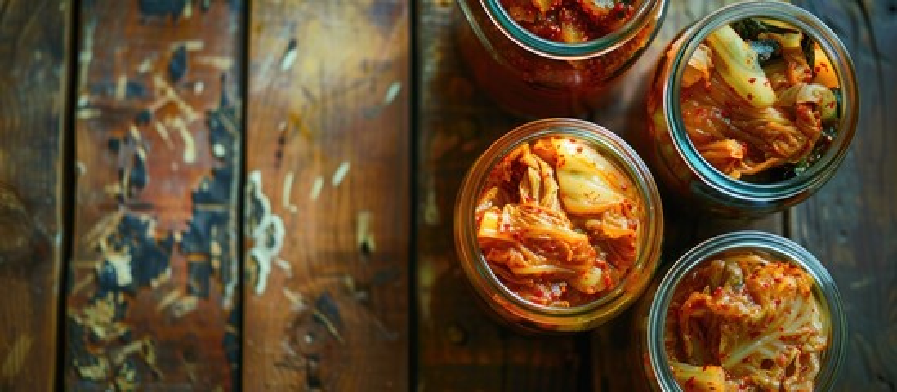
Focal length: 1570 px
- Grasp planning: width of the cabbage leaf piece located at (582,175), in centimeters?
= 2.6
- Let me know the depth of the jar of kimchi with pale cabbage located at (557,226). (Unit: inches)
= 27.9
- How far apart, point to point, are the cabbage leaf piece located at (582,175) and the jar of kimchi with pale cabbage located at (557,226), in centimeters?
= 2.7
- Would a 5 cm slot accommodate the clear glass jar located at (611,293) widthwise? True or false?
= False
